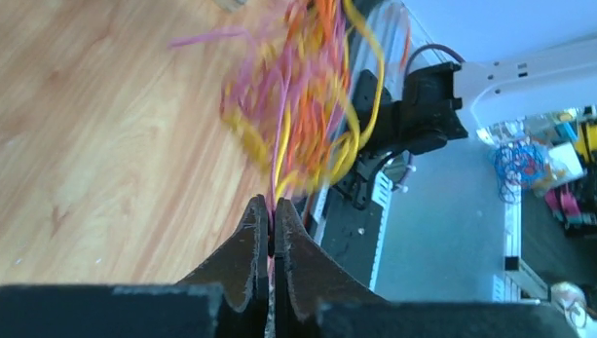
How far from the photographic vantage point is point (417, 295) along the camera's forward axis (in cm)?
60.8

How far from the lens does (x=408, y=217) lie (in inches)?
24.80

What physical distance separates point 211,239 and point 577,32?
70.0cm

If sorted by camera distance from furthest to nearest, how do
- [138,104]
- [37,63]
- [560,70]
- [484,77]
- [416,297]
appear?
[416,297], [484,77], [560,70], [138,104], [37,63]

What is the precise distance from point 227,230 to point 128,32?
8.03 inches

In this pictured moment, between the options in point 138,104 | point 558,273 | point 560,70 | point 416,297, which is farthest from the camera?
point 558,273

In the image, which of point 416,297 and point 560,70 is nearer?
point 560,70

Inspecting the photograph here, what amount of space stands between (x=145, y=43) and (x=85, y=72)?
67 mm

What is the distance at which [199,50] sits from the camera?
419mm

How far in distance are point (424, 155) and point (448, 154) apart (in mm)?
89

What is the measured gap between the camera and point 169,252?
0.359m

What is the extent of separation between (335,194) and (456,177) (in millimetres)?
338

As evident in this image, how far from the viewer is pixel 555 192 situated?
3.777 m

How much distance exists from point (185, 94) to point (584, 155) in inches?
168.55

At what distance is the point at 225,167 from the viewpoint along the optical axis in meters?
0.418

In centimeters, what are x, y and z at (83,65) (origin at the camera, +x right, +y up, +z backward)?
(-17.7, 8.5, -33.2)

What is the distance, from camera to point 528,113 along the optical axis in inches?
17.32

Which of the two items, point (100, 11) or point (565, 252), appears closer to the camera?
point (100, 11)

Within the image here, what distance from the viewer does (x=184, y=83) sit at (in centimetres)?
40.0

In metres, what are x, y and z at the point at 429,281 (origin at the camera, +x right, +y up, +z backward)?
(0.194, -0.168, -0.641)

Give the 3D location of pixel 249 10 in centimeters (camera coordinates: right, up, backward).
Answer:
(-5.7, 18.4, -48.1)

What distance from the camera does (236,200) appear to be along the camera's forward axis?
16.53 inches

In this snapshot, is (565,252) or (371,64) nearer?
(371,64)
